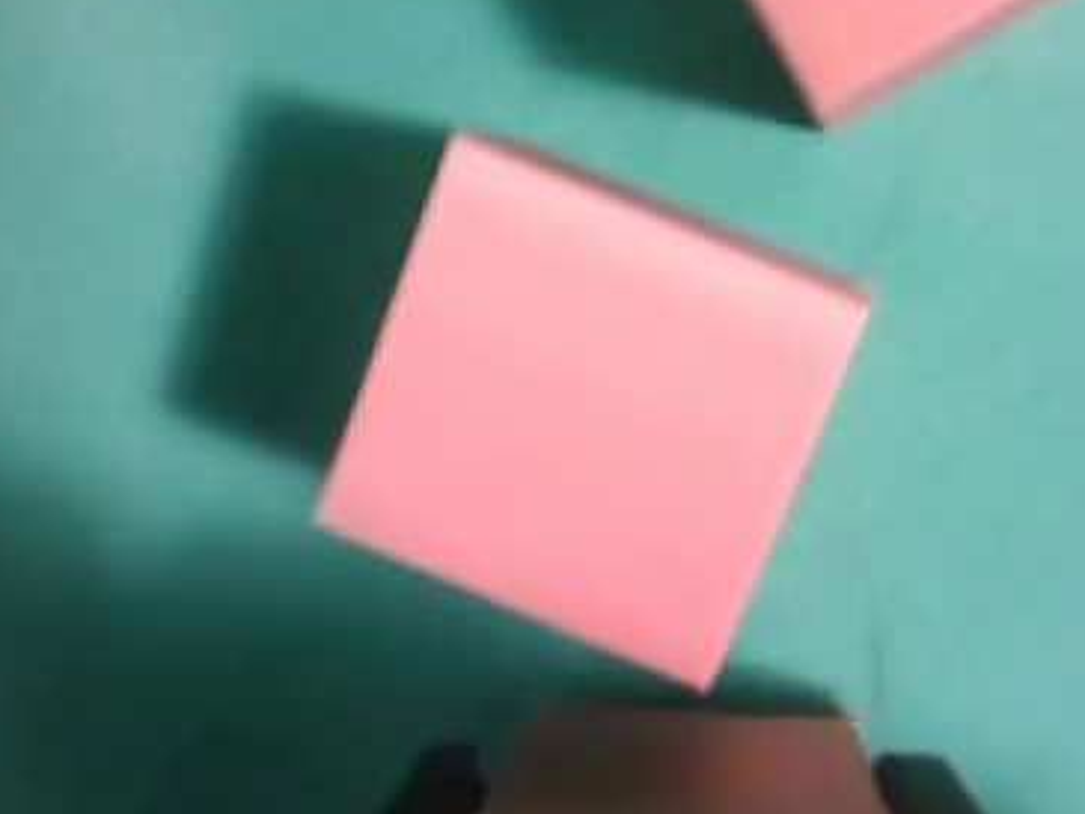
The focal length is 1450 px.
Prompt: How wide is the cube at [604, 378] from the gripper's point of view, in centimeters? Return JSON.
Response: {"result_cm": 3.0}

